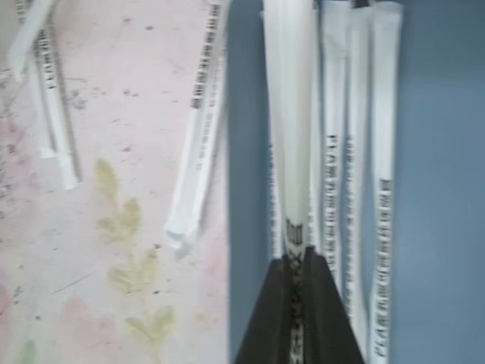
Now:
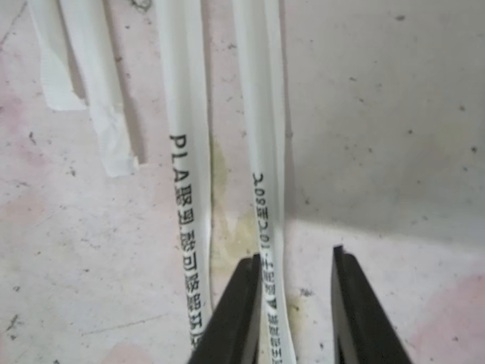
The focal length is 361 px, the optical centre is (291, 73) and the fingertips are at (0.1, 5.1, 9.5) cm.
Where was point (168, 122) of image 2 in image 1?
[91, 159]
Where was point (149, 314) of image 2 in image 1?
[85, 273]
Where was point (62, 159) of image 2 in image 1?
[46, 184]
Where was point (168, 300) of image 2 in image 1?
[94, 262]
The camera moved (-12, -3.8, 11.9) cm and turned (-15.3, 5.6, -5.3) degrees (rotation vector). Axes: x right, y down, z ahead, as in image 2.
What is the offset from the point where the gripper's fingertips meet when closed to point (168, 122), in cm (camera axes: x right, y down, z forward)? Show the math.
Match in image 1: (91, 159)
Lens distortion: small
Without the rotation = (91, 159) rotated by (15.3, -5.6, 5.3) degrees = (44, 42)
Disparity in x = 44 - 168 = -124 px
Pixels from centre = 44 - 291 = -247 px
Depth = (focal length * move right - pixels from centre * move ahead) / disparity = (361 * (-12) - (-247) * 11.9) / (-124) = (-4332 - (-2939.3)) / (-124) = -1392.7 / (-124) = 11.2 cm
Right of the camera = (x - centre x) * depth / focal length = (168 - 291) * 11.2 / 361 = -3.8 cm
Down from the camera = (y - centre y) * depth / focal length = (122 - 73) * 11.2 / 361 = 1.5 cm
Offset = (right, down, depth) - fingertips = (-3.8, 1.5, 11.2) - (0.1, 5.1, 9.5) = (-3.9, -3.6, 1.7) cm
Between the fingers? no
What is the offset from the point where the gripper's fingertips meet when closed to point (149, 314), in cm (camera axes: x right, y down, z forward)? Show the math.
Match in image 1: (85, 273)
Lens distortion: small
Without the rotation = (85, 273) rotated by (15.3, -5.6, 5.3) degrees = (46, 149)
Disparity in y = 149 - 314 = -165 px
Pixels from centre = 149 - 73 = 76 px
Depth = (focal length * move down - pixels from centre * move ahead) / disparity = (361 * (-3.8) - 76 * 11.9) / (-165) = (-1371.8 - 904.4) / (-165) = -2276.2 / (-165) = 13.8 cm
Right of the camera ~ -5.5 cm
Down from the camera ~ 8.6 cm
Offset = (right, down, depth) - fingertips = (-5.5, 8.6, 13.8) - (0.1, 5.1, 9.5) = (-5.6, 3.5, 4.3) cm
Between the fingers? no
